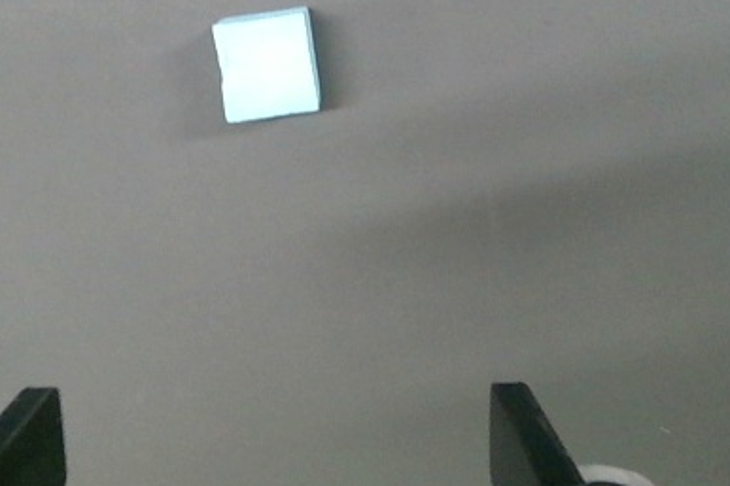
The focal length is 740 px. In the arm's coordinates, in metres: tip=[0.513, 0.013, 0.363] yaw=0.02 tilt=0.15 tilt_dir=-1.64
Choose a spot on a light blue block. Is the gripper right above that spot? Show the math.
Light blue block: at (267, 52)
Where the gripper would land: (317, 123)
Offset right in the picture ≈ -0.028 m
Offset up in the picture ≈ 0.057 m
Picture right, in the arm's axes = (cos(yaw), sin(yaw)) = (cos(0.02), sin(0.02)) = (1.000, 0.020)
Picture up, in the arm's axes = (-sin(yaw), cos(yaw)) = (-0.020, 1.000)
Move = offset right * picture right + offset up * picture up = -0.028 * (1.000, 0.020) + 0.057 * (-0.020, 1.000) = (-0.029, 0.056) m
Goal = tip + move = (0.513, 0.013) + (-0.029, 0.056) = (0.484, 0.069) m
Distance to move = sqrt((-0.029)^2 + 0.056^2) = 0.063 m
Lined up (within 0.02 m)? 0.063 >= 0.02, so no
